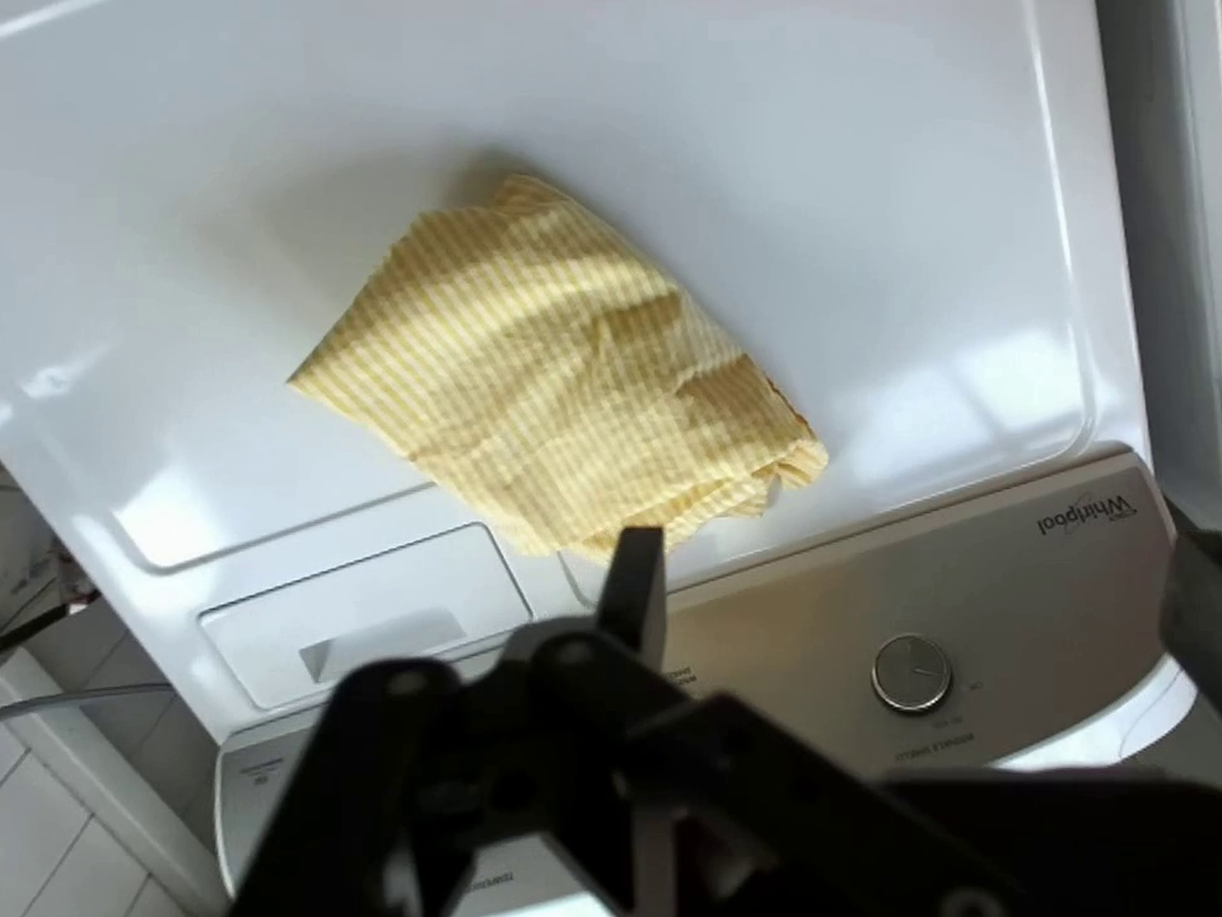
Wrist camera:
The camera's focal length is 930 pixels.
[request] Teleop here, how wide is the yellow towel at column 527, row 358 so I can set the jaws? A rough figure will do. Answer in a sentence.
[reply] The real-world width of the yellow towel at column 527, row 358 is close to 0.23 m.
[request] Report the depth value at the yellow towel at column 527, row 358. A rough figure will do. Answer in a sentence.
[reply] Relative to the camera, the yellow towel at column 527, row 358 sits at a depth of 0.53 m.
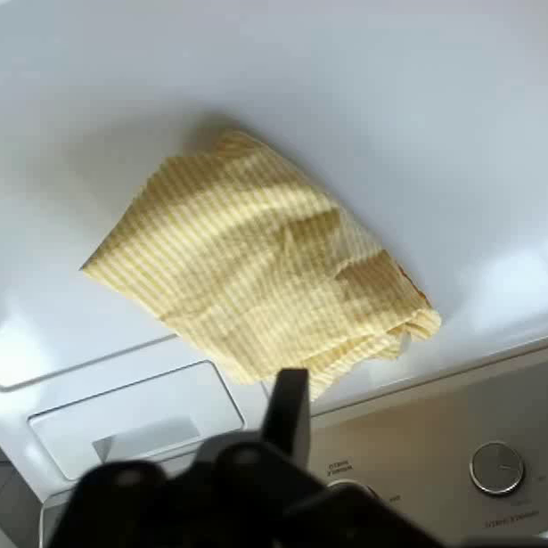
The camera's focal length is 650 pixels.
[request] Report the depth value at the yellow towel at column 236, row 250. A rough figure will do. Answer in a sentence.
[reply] Relative to the camera, the yellow towel at column 236, row 250 sits at a depth of 0.56 m.
